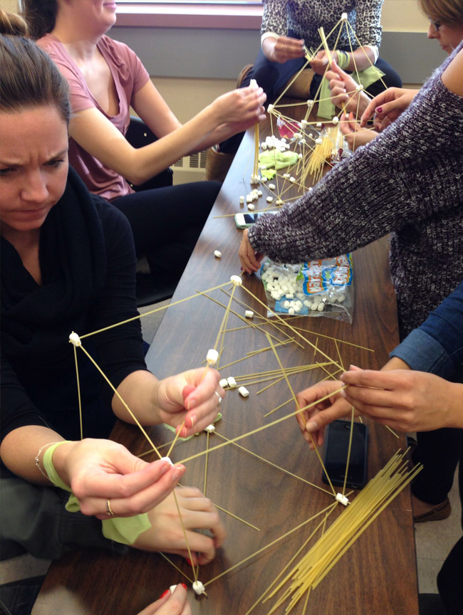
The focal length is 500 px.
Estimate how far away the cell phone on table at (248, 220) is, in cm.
136.8
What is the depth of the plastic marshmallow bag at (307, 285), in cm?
114.9
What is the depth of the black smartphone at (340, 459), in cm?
82.4
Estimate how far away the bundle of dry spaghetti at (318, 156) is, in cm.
161.4
